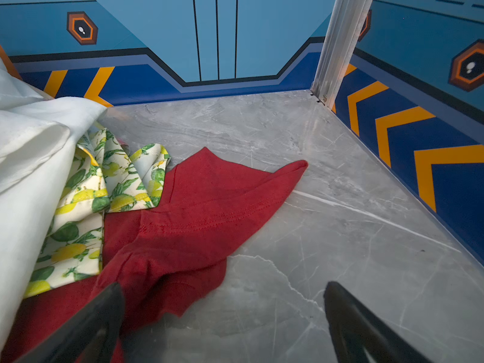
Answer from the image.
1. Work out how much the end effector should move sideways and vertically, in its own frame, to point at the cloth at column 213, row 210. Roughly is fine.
It's 0.01 meters to the left and 0.04 meters down in the gripper's frame.
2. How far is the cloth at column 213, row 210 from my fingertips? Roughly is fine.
Looks like 0.12 meters.
